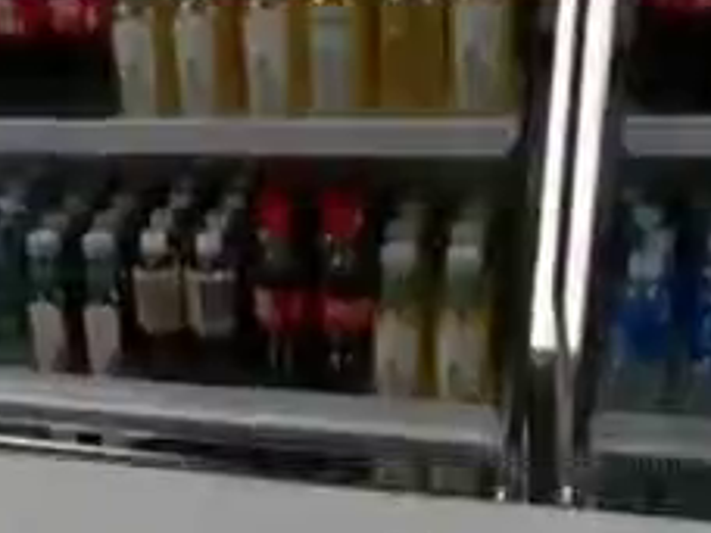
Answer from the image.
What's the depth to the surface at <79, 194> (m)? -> 1.350 metres.
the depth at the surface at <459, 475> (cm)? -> 120.6 centimetres.
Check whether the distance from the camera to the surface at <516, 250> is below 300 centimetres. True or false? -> True.
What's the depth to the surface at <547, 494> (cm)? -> 113.2 centimetres.
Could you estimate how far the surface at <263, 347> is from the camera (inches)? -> 48.8 inches.
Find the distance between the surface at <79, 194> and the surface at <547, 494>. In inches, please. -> 27.4 inches.
